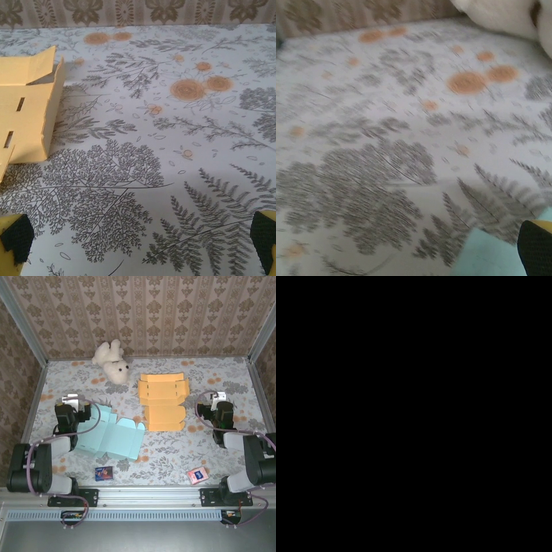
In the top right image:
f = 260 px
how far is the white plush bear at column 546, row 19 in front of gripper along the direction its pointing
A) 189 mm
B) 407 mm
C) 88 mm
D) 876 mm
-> A)
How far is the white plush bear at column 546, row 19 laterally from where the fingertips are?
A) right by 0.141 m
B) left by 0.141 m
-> A)
